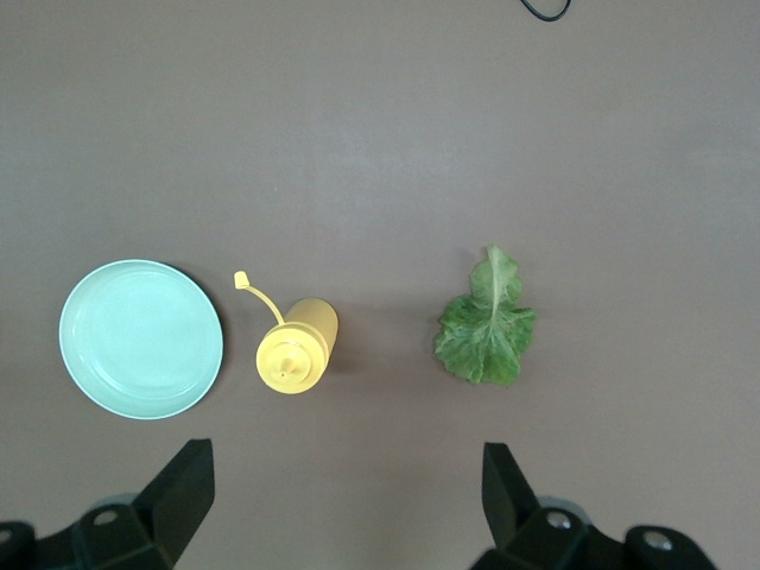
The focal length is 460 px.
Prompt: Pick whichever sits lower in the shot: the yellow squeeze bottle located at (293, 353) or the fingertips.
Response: the fingertips

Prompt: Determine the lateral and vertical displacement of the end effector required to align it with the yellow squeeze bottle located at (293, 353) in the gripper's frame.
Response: left 64 millimeters; down 25 millimeters

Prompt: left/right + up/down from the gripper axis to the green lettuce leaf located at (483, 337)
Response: right 136 millimeters; down 47 millimeters

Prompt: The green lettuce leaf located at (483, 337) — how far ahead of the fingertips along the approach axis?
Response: 388 millimeters

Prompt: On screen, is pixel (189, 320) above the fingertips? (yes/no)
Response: yes

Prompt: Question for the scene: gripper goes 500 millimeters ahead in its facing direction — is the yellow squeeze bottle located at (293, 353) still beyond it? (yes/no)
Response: no

